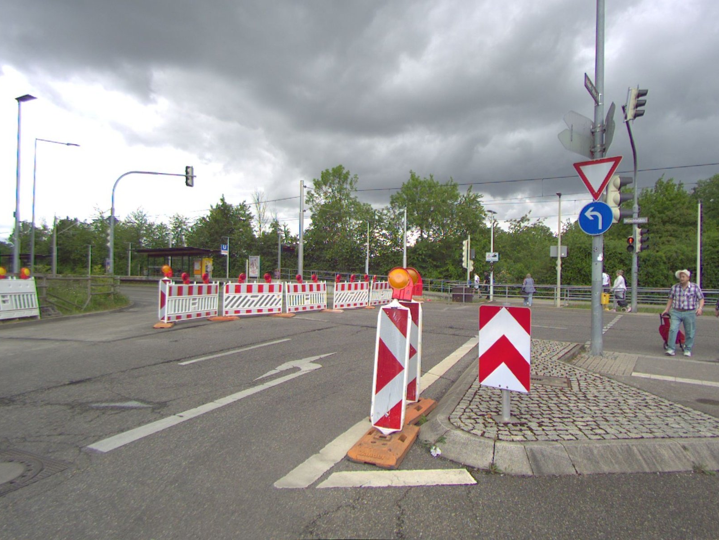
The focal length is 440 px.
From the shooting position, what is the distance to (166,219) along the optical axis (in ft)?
230

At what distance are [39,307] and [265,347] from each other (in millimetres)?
7856

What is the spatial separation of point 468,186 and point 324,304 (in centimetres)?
3297

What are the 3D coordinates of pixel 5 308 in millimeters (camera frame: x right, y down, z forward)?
(-8488, 885, 10424)

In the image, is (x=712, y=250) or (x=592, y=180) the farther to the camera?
(x=712, y=250)

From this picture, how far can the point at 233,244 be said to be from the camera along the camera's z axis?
55.2 m

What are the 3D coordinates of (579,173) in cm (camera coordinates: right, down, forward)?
(411, -173, 836)

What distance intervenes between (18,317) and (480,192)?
41729mm

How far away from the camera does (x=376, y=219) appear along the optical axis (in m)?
43.5

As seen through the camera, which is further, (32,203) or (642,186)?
(642,186)

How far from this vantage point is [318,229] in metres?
47.3

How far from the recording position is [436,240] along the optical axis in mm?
38998

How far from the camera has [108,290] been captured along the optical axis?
16803 mm

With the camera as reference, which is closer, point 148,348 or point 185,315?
point 148,348

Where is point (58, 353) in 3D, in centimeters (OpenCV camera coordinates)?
(-489, 130, 706)

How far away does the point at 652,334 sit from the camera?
1084 cm

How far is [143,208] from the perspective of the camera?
69.3 metres

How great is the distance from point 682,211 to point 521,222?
20378 millimetres

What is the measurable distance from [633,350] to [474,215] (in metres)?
35.5

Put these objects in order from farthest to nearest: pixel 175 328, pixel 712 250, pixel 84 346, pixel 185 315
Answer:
pixel 712 250
pixel 185 315
pixel 175 328
pixel 84 346

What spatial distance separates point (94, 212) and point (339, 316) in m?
80.3

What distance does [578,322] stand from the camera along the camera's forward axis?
42.1 feet

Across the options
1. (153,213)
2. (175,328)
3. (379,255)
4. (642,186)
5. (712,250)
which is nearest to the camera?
(175,328)
